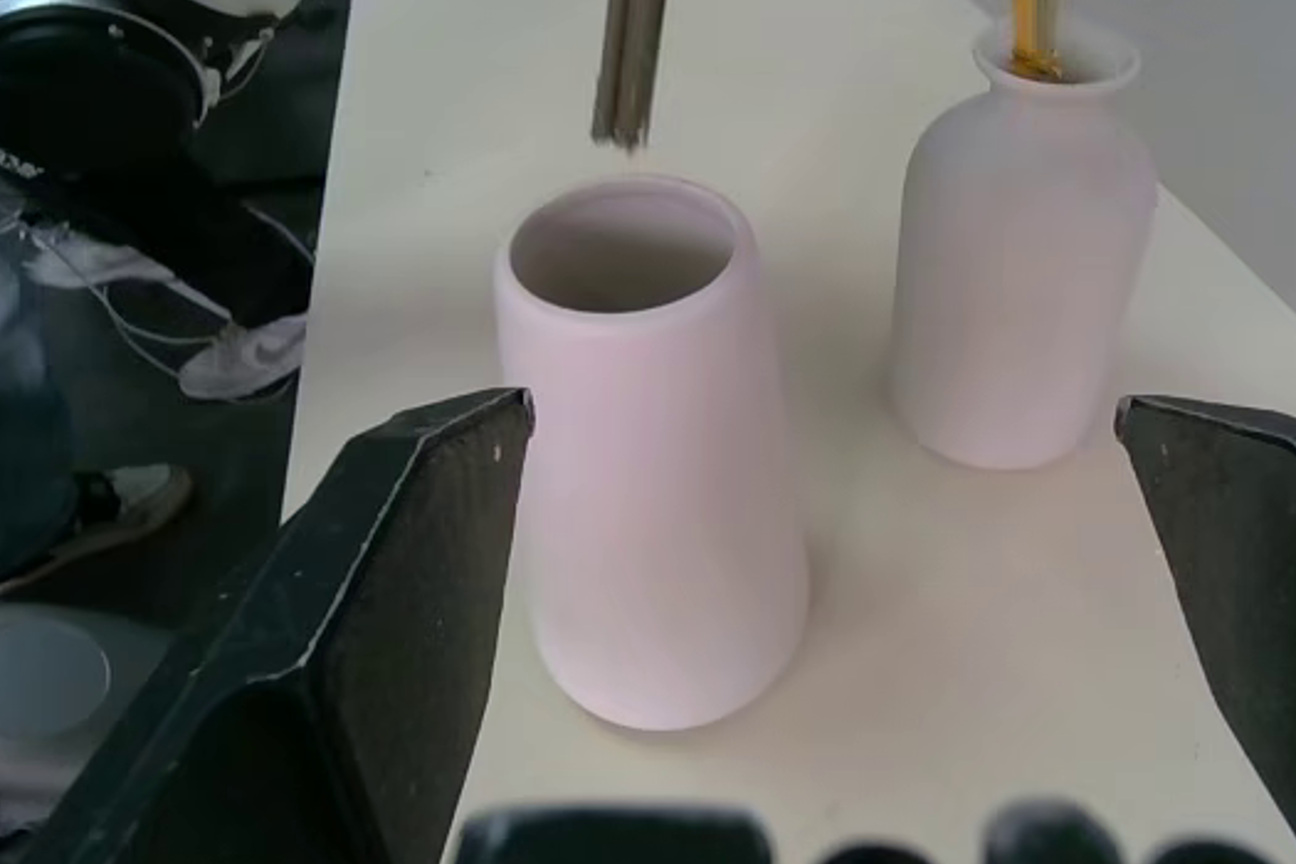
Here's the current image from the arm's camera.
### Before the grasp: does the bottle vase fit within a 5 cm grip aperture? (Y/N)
N.

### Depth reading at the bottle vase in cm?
Maybe 28.4 cm.

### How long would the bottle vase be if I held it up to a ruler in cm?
I make the bottle vase about 14.5 cm.

